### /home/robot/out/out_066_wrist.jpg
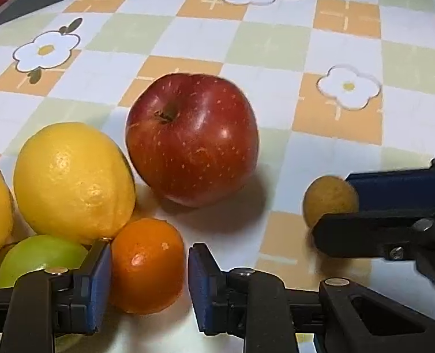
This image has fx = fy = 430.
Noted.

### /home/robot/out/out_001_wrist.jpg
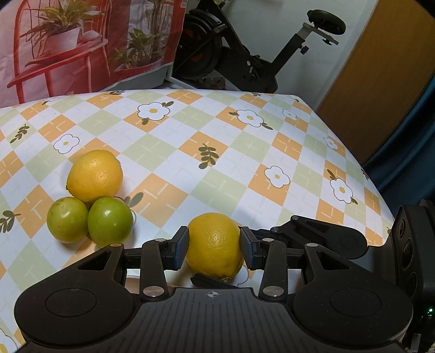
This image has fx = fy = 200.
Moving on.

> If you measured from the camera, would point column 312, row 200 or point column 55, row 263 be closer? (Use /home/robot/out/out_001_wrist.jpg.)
point column 55, row 263
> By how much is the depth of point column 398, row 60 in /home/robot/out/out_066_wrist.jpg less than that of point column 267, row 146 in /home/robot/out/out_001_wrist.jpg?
4.8cm
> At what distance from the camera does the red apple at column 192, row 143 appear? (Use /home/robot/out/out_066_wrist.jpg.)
17.8cm
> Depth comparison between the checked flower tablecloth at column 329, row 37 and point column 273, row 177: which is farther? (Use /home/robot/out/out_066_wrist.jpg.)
the checked flower tablecloth at column 329, row 37
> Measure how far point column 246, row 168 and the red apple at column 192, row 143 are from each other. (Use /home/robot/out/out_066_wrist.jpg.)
2.8cm
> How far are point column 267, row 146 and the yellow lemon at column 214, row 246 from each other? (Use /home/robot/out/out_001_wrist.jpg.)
23.4cm
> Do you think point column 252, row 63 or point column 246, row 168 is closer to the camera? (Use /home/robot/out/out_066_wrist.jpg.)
point column 246, row 168
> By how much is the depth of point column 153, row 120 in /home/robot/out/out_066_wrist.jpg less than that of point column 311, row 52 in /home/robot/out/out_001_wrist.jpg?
78.6cm
